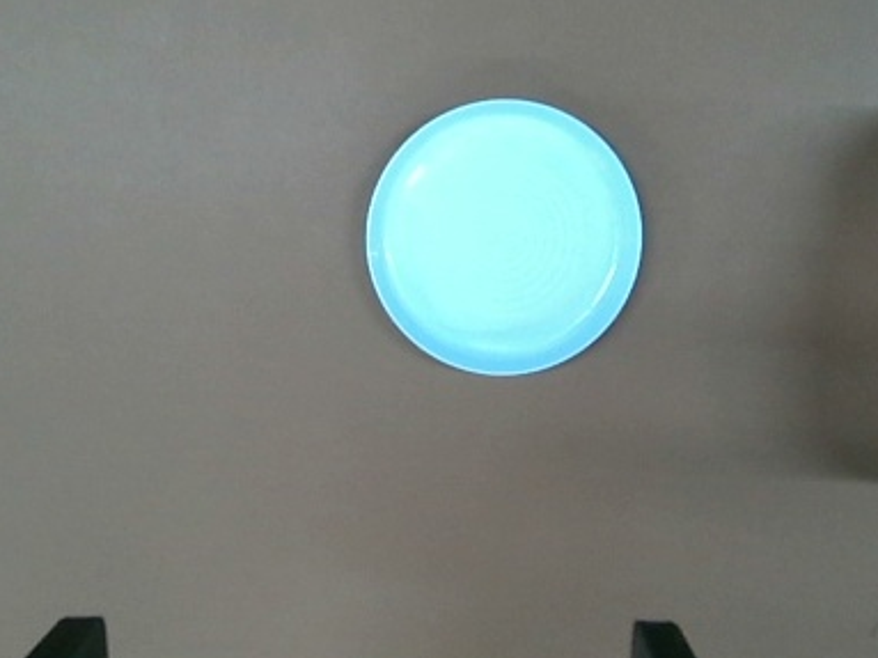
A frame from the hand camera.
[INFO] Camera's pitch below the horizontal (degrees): 82
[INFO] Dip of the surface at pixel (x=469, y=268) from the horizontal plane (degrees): 1
